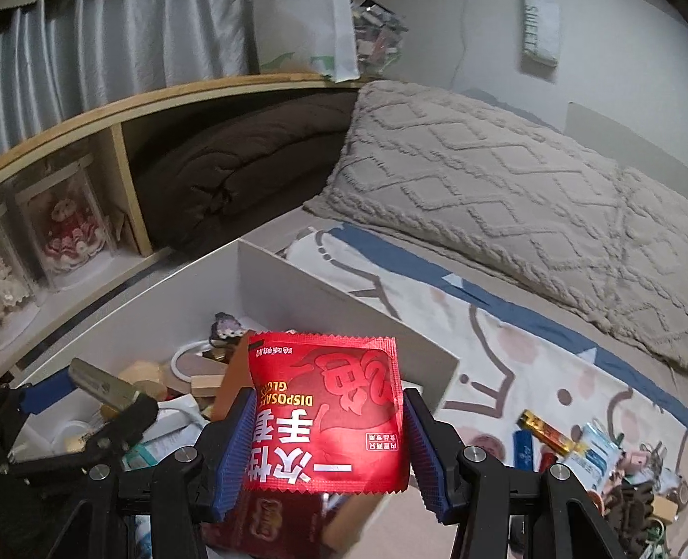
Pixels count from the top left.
### Give the depth of the red glove packet @ (327, 412) relative to the camera. (in cm) Roughly is fine.
10 cm

### Depth estimate for the spot at (529, 379), please. (in cm) Roughly is fine.
33 cm

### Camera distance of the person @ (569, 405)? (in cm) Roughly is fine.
no person in this image

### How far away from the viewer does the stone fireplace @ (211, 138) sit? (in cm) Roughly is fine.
not visible

### Distance of the spot at (302, 414) relative to the spot at (394, 400)? (in cm) Roughly is fine.
3 cm

